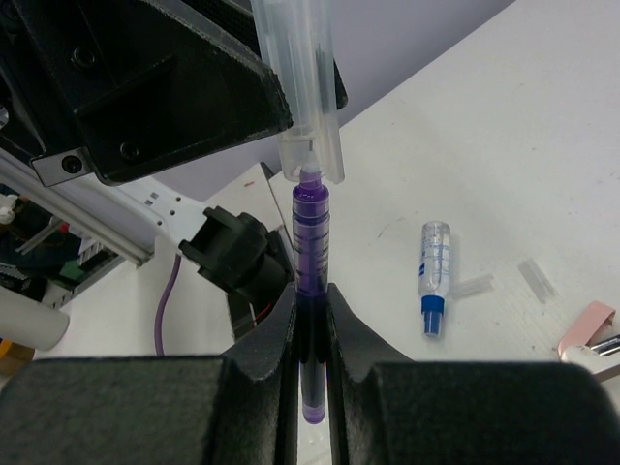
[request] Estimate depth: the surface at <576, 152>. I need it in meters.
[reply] 0.418 meters
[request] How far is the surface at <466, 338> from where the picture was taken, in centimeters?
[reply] 37.0 centimeters
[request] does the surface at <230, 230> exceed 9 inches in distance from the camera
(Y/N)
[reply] Y
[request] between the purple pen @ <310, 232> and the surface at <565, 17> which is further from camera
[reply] the surface at <565, 17>
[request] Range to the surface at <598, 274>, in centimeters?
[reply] 34.2 centimeters
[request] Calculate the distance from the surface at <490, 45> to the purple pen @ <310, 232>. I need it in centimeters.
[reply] 63.9 centimeters
